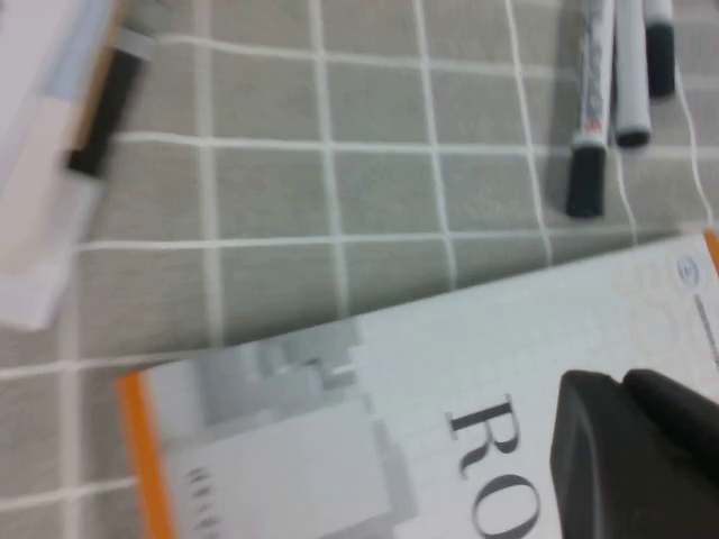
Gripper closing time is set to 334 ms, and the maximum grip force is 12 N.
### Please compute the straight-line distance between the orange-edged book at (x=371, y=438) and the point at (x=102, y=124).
5.6 inches

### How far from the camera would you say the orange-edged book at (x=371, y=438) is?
9.1 inches

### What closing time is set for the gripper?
334 ms

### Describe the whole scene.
A grey surface with a white grid holds a pale, flat, book-like item with orange edges and dark lettering in the foreground. Pen-like items with dark ends lie at the top right, and blurry pale items with a dark-ended piece sit at the top left. A dark gripper part reaches in from the lower right.

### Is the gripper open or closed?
It looks closed

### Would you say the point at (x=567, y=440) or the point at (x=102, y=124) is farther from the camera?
the point at (x=102, y=124)

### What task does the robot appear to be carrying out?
It seems to be reaching toward an item on a gridded surface, perhaps to pick it up or move it.

